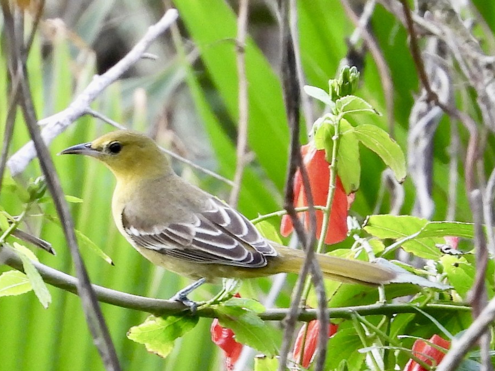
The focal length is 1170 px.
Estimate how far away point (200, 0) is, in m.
0.866
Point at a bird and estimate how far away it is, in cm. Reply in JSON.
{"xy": [198, 222], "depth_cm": 72.2}
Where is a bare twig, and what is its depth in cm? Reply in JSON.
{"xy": [90, 94], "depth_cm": 59.9}
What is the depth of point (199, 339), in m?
0.759
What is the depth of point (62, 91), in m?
0.798
